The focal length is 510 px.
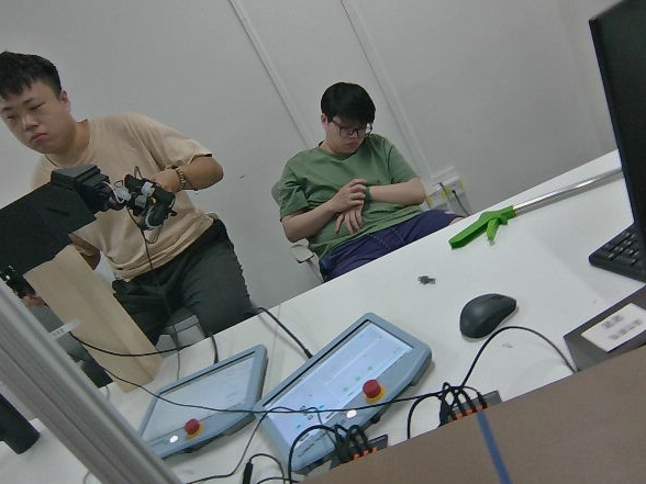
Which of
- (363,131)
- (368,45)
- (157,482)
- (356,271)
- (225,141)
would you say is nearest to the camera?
(157,482)

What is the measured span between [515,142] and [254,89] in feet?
4.095

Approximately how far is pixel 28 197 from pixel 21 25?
146.0 centimetres

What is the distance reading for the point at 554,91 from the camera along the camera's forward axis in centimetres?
230.2

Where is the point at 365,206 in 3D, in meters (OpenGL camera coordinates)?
(0.152, 0.127, -1.824)

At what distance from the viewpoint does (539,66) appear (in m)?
2.257

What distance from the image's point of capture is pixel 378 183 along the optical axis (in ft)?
6.223

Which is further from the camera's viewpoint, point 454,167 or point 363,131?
point 454,167

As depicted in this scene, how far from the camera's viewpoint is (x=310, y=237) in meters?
1.905

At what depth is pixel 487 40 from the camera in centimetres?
221.0

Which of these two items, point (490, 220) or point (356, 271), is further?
point (356, 271)

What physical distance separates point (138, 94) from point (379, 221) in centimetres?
127.8

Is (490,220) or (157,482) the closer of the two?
(157,482)

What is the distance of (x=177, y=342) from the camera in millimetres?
1708

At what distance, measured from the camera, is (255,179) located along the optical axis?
8.037ft

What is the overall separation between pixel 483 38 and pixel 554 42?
1.043ft

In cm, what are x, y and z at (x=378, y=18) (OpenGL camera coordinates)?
(23.8, 96.4, -216.5)

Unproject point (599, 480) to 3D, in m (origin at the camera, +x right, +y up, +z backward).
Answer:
(0.251, -0.217, -0.459)

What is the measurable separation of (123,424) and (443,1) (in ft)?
6.966

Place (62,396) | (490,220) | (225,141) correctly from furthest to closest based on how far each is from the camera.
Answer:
(225,141), (490,220), (62,396)

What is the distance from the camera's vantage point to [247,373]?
3.500 ft

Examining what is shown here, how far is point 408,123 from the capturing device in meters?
2.344

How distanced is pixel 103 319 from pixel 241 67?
4.524 ft
